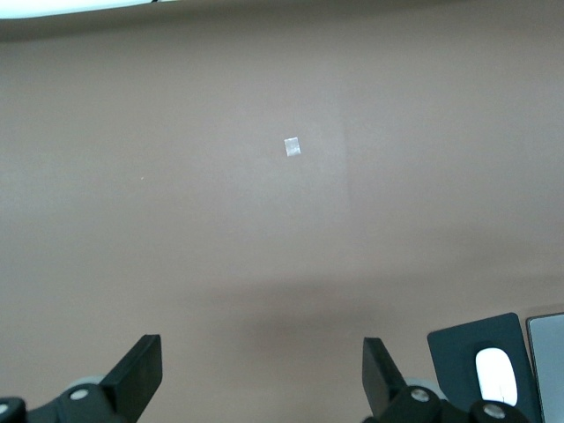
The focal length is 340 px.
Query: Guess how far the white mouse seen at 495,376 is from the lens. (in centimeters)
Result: 58.0 cm
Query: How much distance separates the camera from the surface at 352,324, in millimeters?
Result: 610 mm
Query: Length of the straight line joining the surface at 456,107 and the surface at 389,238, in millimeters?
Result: 255 mm
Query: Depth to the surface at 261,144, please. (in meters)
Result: 0.608 m
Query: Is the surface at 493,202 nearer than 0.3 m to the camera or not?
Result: no
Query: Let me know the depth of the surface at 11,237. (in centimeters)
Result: 63.5 cm
